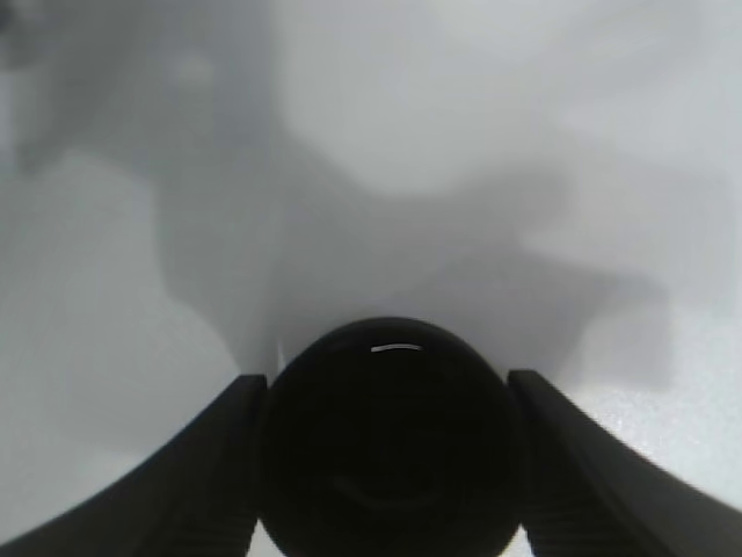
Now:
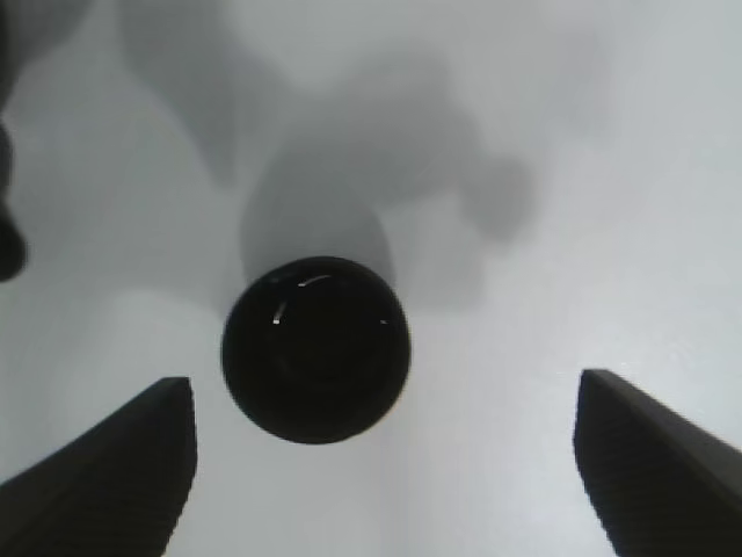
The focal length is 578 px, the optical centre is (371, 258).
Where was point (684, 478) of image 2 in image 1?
on the gripper
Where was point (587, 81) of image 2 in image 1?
out of view
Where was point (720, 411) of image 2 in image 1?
out of view
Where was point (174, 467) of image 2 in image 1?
on the gripper
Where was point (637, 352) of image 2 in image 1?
out of view
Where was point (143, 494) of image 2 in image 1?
on the gripper
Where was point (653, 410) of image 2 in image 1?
on the gripper
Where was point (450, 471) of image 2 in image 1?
out of view
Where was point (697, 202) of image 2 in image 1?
out of view
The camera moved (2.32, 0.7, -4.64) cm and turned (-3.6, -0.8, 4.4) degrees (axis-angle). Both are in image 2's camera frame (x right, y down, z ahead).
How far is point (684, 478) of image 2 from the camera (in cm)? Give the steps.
Same point in image 1: it moves with the camera, so can't triangulate
Depth by eye ≈ 8.3 cm
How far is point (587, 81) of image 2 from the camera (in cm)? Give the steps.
Same point in image 1: out of view, so can't triangulate
Depth by eye ≈ 18.0 cm
